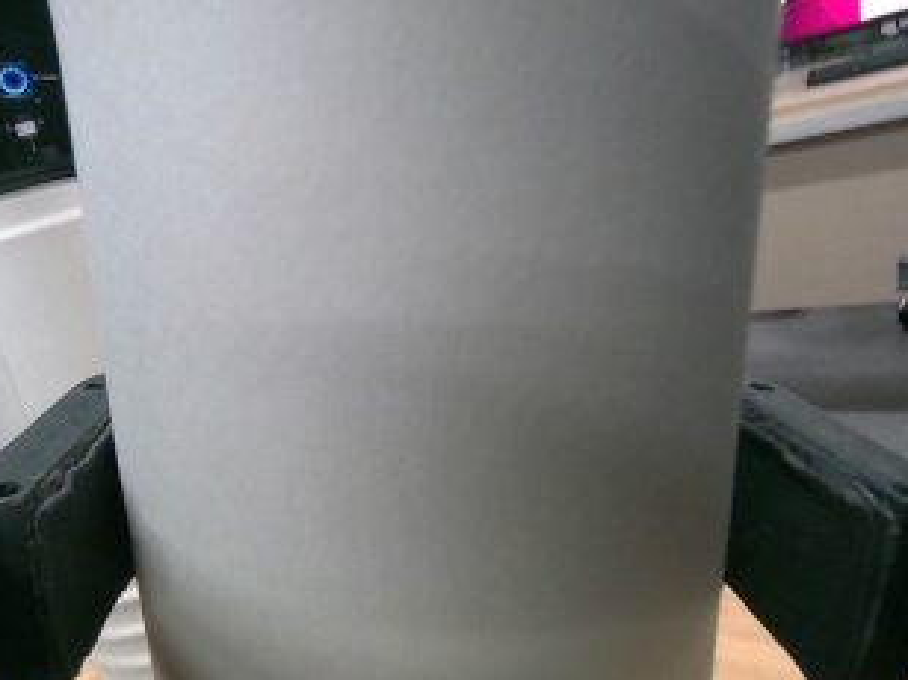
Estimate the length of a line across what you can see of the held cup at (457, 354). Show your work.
Physical span ≈ 6.5 cm
Opposite edges: (107, 354), (743, 354)
Apparent span = 743 − 107 = 636 px
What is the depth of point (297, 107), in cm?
5.1
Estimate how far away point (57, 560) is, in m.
0.067
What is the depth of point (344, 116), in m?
0.050
